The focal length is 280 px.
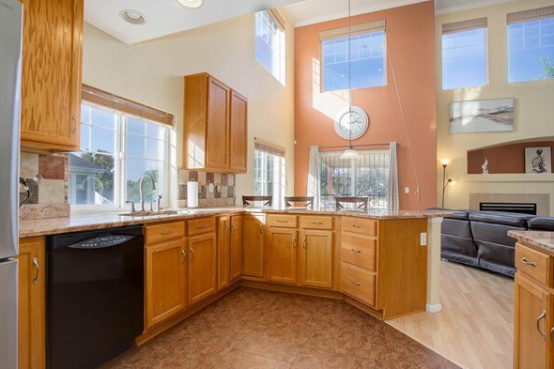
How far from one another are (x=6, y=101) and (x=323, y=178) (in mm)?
6078

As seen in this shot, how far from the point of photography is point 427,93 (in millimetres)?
6082

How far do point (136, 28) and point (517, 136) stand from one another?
24.4 feet

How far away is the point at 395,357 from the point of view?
1.86 meters

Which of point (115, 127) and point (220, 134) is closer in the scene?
point (115, 127)

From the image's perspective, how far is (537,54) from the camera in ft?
19.9

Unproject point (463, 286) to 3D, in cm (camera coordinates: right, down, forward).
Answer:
(219, 120, 323)

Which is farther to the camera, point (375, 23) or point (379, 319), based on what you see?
point (375, 23)

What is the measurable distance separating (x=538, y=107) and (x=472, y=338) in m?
6.35

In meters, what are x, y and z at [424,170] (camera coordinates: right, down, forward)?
(3.21, -0.30, 6.03)

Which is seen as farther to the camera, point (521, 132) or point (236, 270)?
point (521, 132)

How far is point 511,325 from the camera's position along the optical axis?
7.47 ft

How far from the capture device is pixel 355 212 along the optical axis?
2.71 metres

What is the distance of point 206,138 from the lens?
3176 mm

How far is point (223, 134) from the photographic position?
3468 millimetres

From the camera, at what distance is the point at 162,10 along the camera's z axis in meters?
2.19

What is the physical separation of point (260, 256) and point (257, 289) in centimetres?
39

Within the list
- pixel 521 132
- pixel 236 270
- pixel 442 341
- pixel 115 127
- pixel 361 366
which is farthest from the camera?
pixel 521 132

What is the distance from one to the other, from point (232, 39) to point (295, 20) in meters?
3.44

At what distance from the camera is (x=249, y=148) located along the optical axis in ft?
15.4

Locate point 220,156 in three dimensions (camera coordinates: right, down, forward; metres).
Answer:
(-0.68, -0.34, 3.41)

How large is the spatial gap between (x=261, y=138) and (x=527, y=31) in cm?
643

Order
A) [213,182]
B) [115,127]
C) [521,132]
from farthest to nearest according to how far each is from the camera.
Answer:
[521,132] > [213,182] > [115,127]
